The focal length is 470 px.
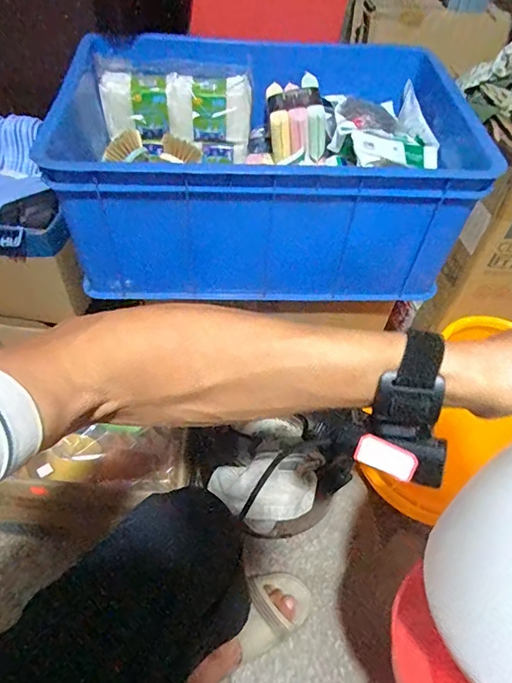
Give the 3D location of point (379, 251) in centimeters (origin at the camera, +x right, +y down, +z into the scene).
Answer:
(18.4, -13.3, 69.7)

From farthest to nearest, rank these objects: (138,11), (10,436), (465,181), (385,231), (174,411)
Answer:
(138,11)
(385,231)
(465,181)
(174,411)
(10,436)

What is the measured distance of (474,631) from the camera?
1.152 feet

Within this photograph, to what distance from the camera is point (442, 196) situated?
61.7cm

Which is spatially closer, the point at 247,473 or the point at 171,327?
the point at 171,327

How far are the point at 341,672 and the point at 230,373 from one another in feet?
2.261

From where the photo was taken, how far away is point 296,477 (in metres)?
0.642

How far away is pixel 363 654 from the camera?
0.743m

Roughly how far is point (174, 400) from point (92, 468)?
0.569 m

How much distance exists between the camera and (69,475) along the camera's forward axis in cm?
77.1

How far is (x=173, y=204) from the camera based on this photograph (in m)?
0.635

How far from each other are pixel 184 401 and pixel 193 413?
1.5 cm

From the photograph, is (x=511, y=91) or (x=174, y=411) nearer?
(x=174, y=411)

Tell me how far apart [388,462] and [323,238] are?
444 millimetres

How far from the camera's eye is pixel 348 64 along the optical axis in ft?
2.853

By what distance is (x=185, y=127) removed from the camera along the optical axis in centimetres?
85.6

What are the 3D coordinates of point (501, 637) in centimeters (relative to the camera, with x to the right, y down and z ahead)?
(18.1, 21.8, 33.9)

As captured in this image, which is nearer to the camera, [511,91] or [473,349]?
[473,349]

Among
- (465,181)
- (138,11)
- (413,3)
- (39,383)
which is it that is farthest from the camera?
(413,3)

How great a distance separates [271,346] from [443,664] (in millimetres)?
409

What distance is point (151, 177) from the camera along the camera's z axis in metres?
0.584

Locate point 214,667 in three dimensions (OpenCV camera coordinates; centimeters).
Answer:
(-6.0, 47.1, 66.2)

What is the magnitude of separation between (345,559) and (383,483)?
152 mm
